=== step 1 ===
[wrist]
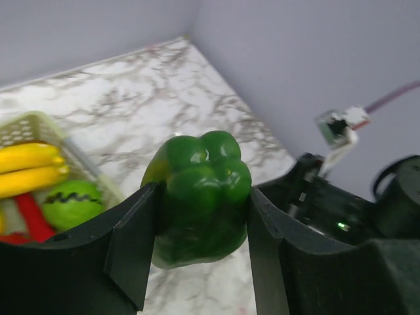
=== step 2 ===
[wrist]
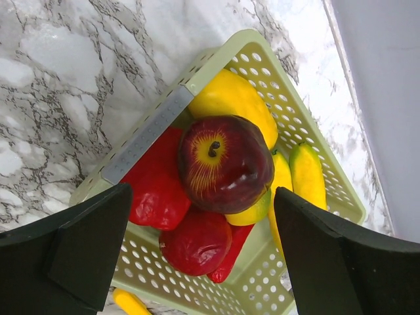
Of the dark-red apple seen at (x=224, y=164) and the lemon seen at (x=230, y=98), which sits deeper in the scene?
the lemon
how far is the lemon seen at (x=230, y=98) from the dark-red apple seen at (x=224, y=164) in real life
7.4 cm
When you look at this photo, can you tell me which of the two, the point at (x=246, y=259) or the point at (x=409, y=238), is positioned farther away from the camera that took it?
the point at (x=409, y=238)
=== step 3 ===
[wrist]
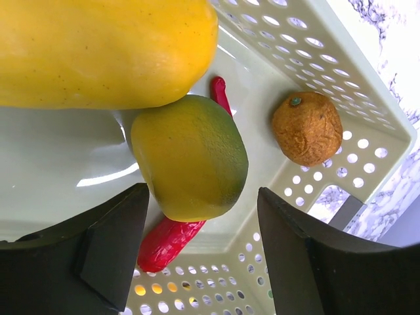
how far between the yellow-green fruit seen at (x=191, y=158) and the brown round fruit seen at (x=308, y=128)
10.9 cm
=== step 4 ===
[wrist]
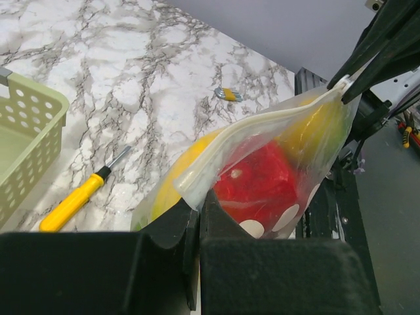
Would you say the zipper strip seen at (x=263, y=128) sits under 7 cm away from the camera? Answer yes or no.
no
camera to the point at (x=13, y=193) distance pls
23.9 cm
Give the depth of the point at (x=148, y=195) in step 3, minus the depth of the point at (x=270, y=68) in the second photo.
-4.7 cm
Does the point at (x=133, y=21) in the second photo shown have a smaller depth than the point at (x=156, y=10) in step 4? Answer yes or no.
yes
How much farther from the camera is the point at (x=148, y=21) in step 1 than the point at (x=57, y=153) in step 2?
39.8 cm
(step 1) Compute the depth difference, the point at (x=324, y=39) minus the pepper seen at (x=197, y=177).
46.1 cm
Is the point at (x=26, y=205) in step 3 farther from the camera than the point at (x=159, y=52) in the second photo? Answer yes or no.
no
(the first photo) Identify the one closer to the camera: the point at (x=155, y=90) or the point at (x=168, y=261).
the point at (x=168, y=261)
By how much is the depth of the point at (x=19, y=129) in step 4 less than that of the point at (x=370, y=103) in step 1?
28.7 cm
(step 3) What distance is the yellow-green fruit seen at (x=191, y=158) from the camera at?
11.9 cm
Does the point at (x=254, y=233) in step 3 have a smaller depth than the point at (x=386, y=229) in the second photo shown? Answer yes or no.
yes
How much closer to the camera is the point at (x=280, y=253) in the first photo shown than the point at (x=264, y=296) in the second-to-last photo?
17.7 cm
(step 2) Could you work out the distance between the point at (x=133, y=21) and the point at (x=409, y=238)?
70.1 cm
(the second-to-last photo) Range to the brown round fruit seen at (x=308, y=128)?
18.9 cm
